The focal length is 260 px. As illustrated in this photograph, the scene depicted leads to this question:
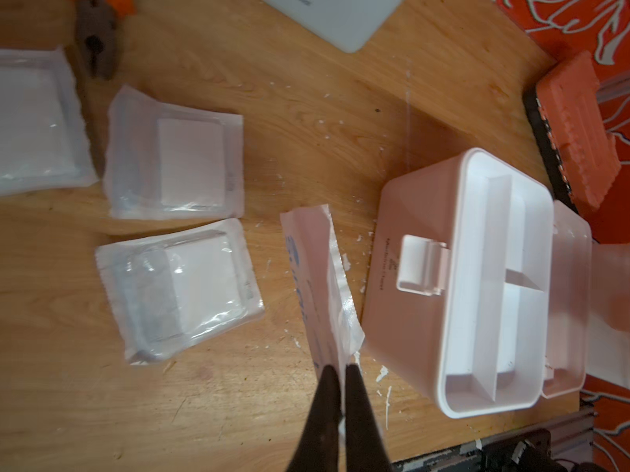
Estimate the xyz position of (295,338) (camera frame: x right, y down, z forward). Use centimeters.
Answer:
(-1.9, 10.3, 29.4)

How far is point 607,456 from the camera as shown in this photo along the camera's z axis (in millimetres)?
525

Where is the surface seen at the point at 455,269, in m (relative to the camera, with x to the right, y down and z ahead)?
(0.116, 0.025, 0.206)

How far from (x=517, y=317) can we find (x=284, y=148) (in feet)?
1.033

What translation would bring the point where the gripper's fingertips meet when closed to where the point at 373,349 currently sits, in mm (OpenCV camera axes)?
(54, 68, 192)

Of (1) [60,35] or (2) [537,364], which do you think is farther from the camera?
(2) [537,364]

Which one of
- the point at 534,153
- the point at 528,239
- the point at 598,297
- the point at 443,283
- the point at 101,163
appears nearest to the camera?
the point at 443,283

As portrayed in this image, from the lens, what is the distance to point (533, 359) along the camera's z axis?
10.40 inches

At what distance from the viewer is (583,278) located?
34.9 cm

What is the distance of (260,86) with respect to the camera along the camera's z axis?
0.281 m

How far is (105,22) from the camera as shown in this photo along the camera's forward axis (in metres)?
0.220

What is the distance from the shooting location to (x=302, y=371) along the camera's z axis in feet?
0.968

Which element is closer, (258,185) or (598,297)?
(258,185)

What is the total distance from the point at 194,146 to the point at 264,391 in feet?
0.766

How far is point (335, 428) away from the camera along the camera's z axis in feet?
0.227

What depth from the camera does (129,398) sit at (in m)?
0.240

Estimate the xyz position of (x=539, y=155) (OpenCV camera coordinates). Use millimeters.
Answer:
(457, -154, 486)

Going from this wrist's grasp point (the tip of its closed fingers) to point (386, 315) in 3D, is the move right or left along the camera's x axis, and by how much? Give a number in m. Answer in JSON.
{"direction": "right", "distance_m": 0.066}

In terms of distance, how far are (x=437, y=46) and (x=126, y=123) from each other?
1.363 ft

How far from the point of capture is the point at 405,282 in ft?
0.724

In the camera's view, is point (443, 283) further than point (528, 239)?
No

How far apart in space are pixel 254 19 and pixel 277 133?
0.112m

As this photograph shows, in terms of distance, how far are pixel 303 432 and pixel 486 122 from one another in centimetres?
51.7

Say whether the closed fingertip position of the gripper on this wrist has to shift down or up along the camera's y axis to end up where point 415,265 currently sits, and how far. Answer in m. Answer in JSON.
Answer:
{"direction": "up", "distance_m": 0.024}

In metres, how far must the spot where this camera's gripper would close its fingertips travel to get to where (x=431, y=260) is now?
0.152

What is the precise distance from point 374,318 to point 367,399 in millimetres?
228

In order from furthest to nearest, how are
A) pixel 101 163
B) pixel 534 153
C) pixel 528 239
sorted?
pixel 534 153
pixel 528 239
pixel 101 163
